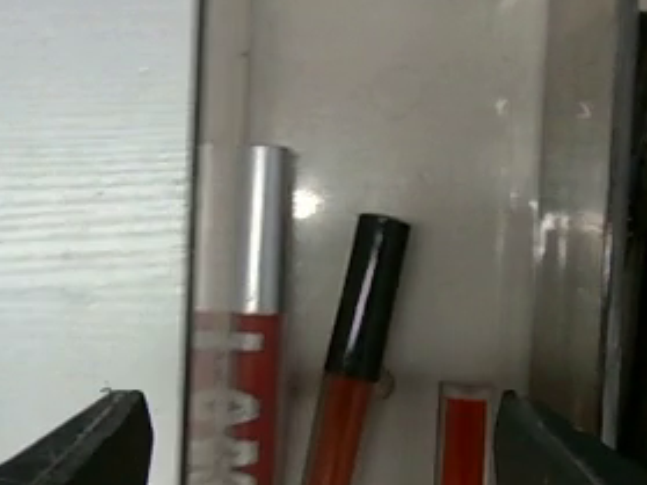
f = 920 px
[request] Not the pixel distance, the real one: how far is the surface at [63, 244] from the surface at [464, 56]? I need it in inches. Number only.
[reply] 4.3
[request] What's the z-distance of the surface at [464, 56] from the camera? I need it in inches. Number only.
[reply] 8.9
[request] Tell me how far it is between the surface at [437, 279] and the surface at [455, 56]. I need it in inches. Number only.
[reply] 2.2
[request] What depth would a depth sensor at the camera report for the surface at [61, 42]? I need it in inches. Number only.
[reply] 9.0
[request] What distance is the surface at [455, 56] from the camera at? I need it in inches. Number only.
[reply] 8.9
[request] Judge whether the surface at [3, 346] lies more than 20 inches away from the camera. (yes/no)
[reply] no
